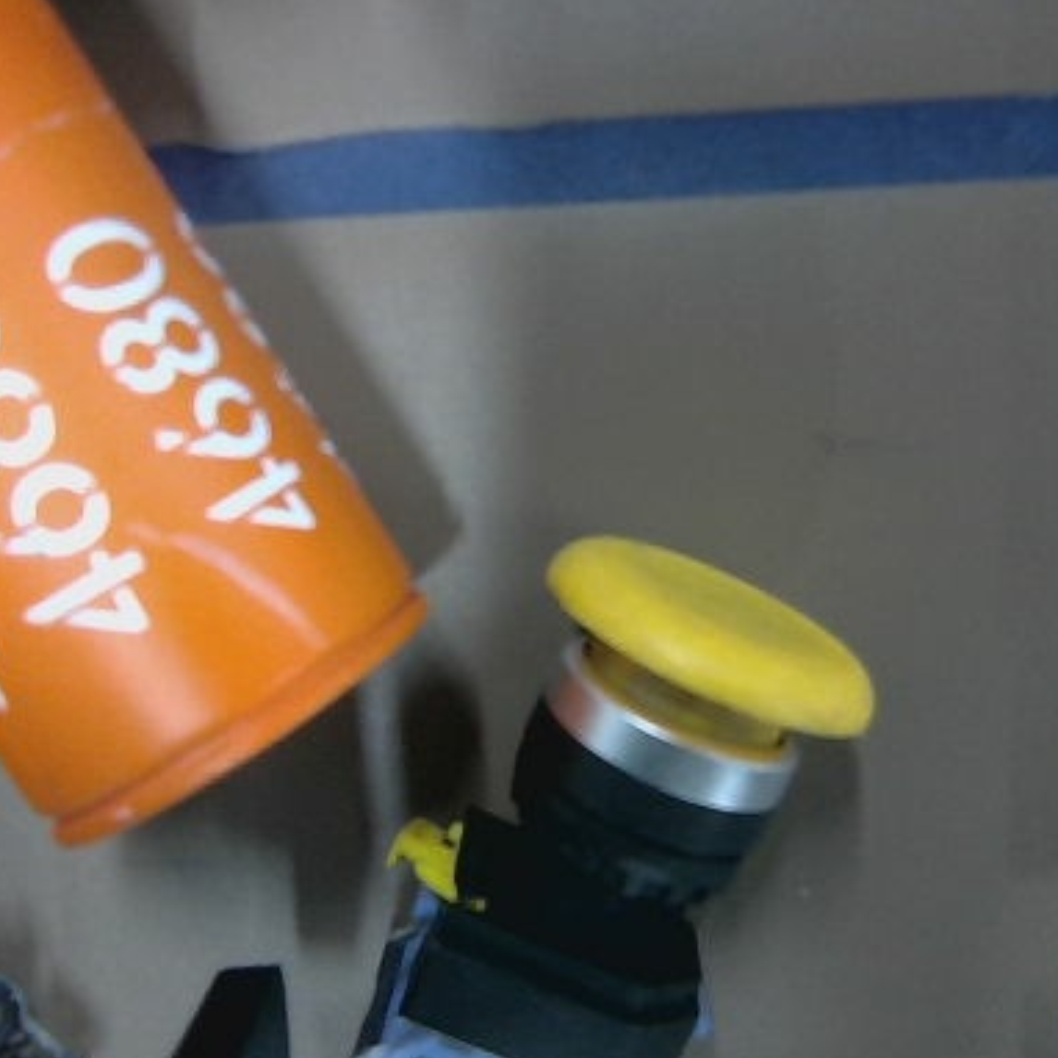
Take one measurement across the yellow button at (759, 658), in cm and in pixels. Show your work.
Real size ≈ 3.8 cm
Endpoints: (555, 556), (870, 714)
Size in pixels = sqrt((870 - 555)^2 + (714 - 556)^2) = 352 px
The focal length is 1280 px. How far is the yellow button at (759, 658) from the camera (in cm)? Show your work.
Depth = focal length * real size / size in pixels = 1280 * 3.8 / 352 = 13.8 cm
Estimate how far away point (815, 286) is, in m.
0.16
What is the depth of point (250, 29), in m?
0.15
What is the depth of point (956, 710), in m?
0.17
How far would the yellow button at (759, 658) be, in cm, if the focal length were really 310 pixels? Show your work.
Depth = focal length * real size / size in pixels = 310 * 3.8 / 352 = 3.3 cm
